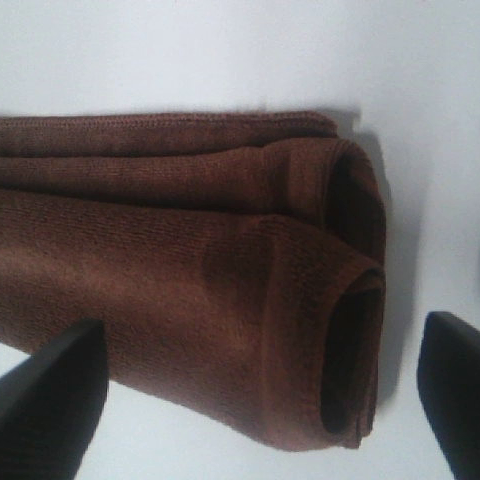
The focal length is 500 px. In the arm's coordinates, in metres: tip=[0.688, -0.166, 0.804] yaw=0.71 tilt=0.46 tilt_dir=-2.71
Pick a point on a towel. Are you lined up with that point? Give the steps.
Towel: pixel (42, 244)
Spot straight below the gripper: (272, 339)
Gap right in the picture ~ -0.088 m
Gap up in the picture ~ 0.011 m
Picture right, in the arm's axes = (cos(yaw), sin(yaw)) = (cos(0.71), sin(0.71)) = (0.758, 0.652)
Picture up, in the arm's axes = (-sin(yaw), cos(yaw)) = (-0.652, 0.758)
Move = gap right * picture right + gap up * picture up = -0.088 * (0.758, 0.652) + 0.011 * (-0.652, 0.758) = (-0.074, -0.049) m
Goal = tip + move = (0.688, -0.166) + (-0.074, -0.049) = (0.614, -0.215) m
Length of the move = sqrt((-0.074)**2 + (-0.049)**2) = 0.089 m
Lined up (within 0.02 m)? 0.089 >= 0.02, so no
